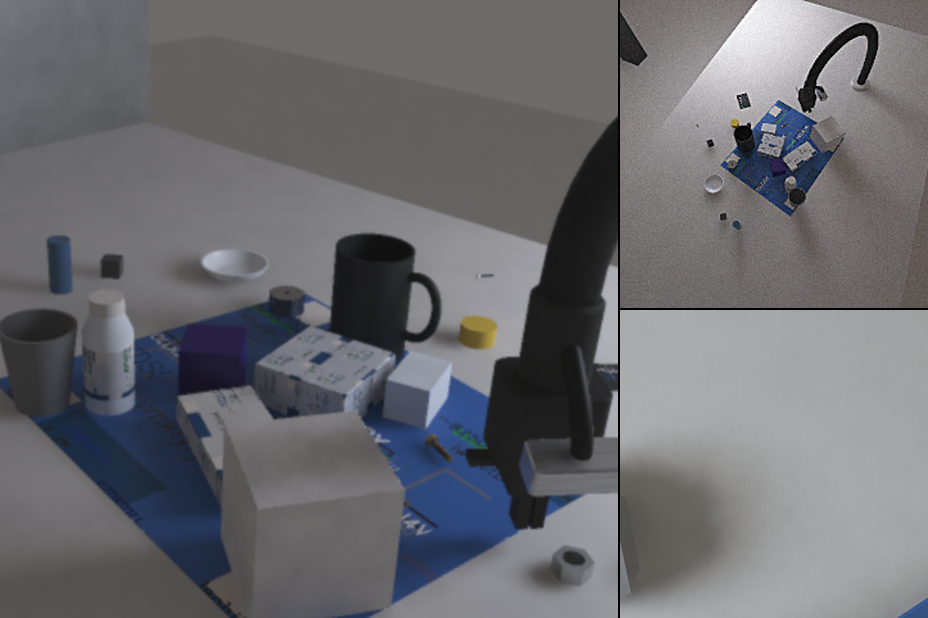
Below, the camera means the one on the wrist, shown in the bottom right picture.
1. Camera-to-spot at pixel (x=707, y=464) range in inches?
4.0 in
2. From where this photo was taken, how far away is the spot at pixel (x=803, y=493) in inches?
4.2 in
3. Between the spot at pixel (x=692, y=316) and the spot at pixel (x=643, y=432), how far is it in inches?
1.0 in
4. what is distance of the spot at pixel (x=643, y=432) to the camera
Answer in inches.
3.9 in
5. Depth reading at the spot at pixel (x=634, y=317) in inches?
3.8 in
